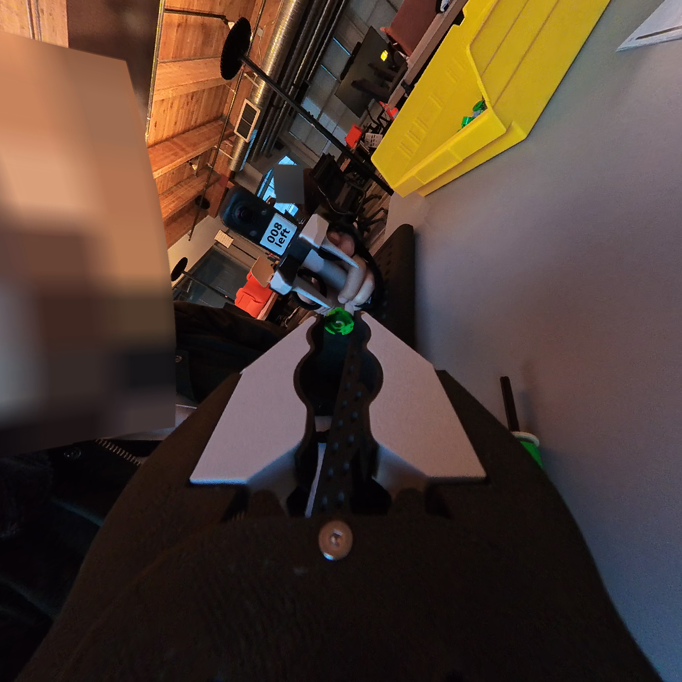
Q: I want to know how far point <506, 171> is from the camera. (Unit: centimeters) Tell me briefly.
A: Point <506, 171> appears at a camera distance of 28.6 cm.
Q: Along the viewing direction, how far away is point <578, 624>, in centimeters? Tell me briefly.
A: From where the picture was taken, point <578, 624> is about 4.1 cm away.
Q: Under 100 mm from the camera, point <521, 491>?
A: yes
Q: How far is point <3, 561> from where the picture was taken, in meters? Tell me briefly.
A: Along the camera's viewing axis, point <3, 561> is 0.214 m out.
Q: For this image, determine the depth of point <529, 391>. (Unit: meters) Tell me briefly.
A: The camera sees point <529, 391> at a depth of 0.150 m.
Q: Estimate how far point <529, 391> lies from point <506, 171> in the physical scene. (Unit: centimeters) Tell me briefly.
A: The direct distance between point <506, 171> and point <529, 391> works out to 24.7 cm.
